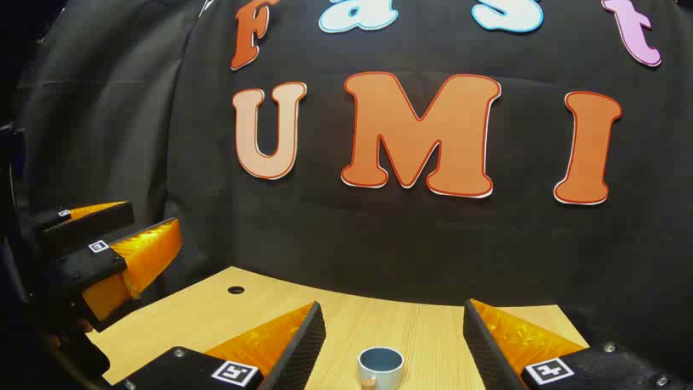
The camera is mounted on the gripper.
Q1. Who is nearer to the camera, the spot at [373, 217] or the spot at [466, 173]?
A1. spot at [466, 173]

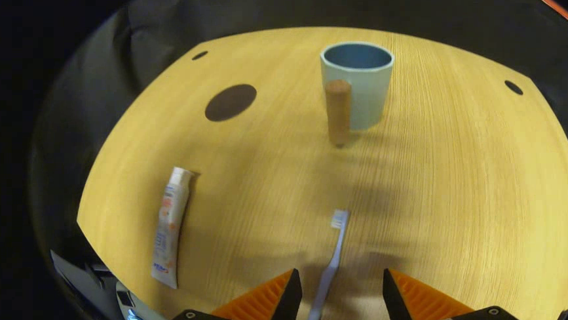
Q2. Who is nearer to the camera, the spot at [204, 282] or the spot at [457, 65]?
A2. spot at [204, 282]

